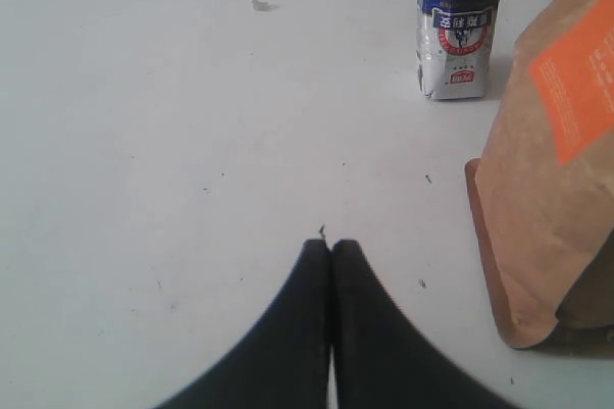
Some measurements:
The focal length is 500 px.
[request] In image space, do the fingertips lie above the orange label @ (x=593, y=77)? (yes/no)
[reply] No.
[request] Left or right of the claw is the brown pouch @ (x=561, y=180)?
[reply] That's right.
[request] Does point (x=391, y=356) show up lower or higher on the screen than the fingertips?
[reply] In the 2D image, point (x=391, y=356) appears lower than the fingertips.
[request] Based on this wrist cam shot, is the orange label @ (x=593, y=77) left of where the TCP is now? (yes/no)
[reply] No
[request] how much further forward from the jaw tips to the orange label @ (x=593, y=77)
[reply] The orange label @ (x=593, y=77) is 9 cm ahead.
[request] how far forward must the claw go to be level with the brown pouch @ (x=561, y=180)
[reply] Estimated 7 cm.
